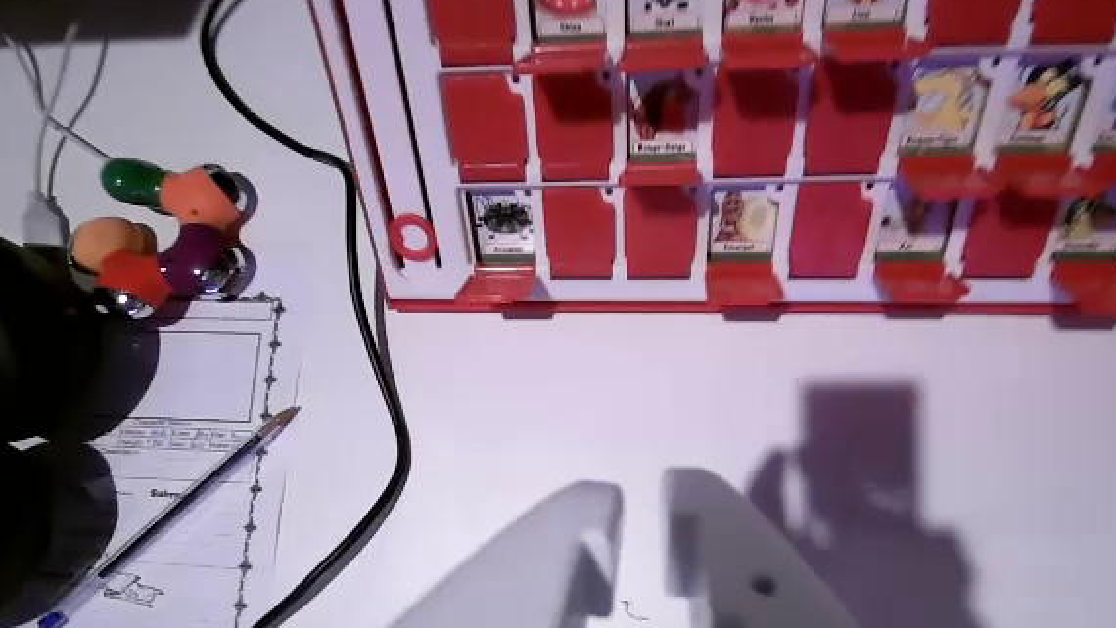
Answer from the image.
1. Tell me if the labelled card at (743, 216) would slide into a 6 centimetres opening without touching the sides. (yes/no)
yes
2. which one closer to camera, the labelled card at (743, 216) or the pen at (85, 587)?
the labelled card
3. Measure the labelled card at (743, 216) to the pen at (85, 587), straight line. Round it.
12 inches
